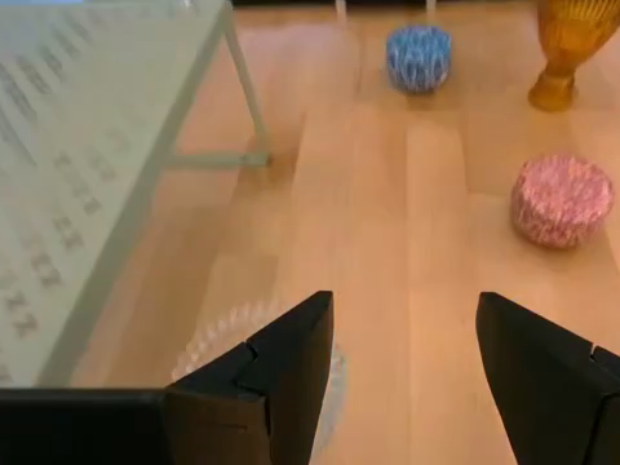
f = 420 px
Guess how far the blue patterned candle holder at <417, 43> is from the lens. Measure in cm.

I'd say 38.8 cm.

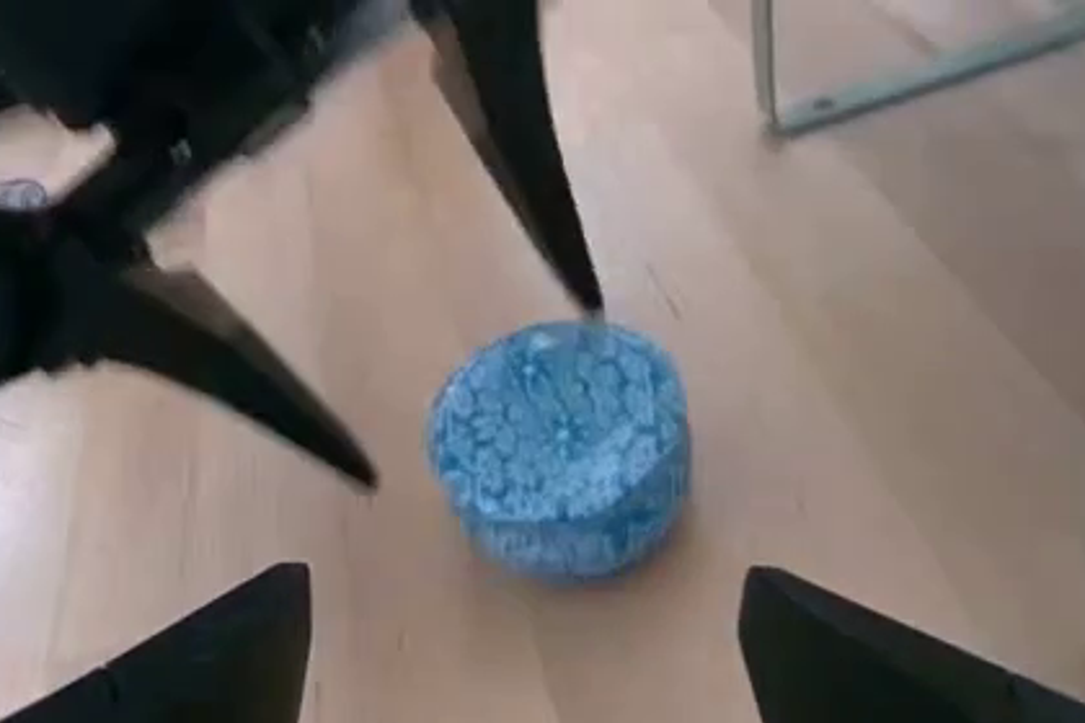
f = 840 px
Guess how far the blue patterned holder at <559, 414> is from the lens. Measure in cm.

I'd say 19.7 cm.

